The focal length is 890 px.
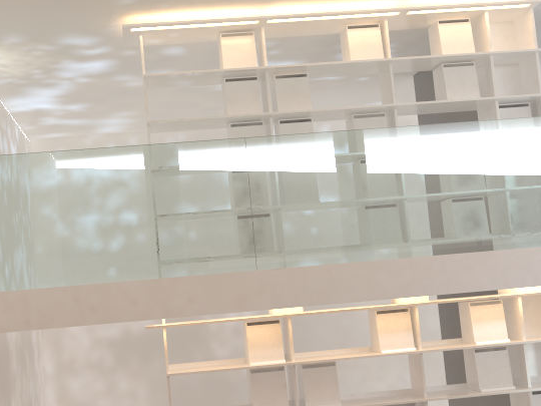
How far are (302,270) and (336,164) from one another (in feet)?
2.16

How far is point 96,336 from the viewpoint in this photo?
997 centimetres

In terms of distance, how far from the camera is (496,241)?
5.26 metres

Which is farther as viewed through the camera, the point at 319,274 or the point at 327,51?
the point at 327,51

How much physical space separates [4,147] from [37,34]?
2.15 m

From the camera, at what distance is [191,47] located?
7.02m

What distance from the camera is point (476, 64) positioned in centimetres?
680

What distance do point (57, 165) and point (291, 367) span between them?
2.29 metres

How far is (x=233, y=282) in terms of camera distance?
491cm

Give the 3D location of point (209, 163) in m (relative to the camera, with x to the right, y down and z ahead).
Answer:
(-0.35, -0.22, 5.07)

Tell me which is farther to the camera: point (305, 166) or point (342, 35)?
point (342, 35)

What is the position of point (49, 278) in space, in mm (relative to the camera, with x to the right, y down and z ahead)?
(-1229, 418, 4869)

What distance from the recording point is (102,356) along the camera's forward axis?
32.7 ft

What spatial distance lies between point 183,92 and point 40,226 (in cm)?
387

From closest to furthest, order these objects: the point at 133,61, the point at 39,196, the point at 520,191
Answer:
the point at 39,196 < the point at 520,191 < the point at 133,61

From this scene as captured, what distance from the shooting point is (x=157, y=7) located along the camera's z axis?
597 centimetres

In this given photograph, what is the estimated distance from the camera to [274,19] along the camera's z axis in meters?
6.24

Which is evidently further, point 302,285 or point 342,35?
point 342,35

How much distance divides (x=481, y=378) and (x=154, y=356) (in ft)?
15.3

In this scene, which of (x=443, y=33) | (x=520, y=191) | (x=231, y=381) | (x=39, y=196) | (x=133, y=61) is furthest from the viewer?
(x=231, y=381)

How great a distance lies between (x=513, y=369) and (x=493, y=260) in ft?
5.72

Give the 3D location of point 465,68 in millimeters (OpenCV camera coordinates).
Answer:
(1413, -977, 6604)

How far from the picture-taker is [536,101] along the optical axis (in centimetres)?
664
